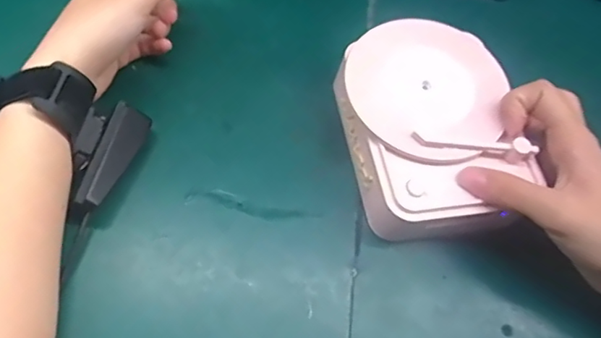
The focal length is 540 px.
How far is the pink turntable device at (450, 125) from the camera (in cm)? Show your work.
Edges: (407, 19), (461, 235)
True size: about 14.1 cm
Size in pixels = sqrt((461 - 407)^2 + (235 - 19)^2) = 223 px
Depth = focal length * true size / size in pixels = 540 * 14.1 / 223 = 34.1 cm
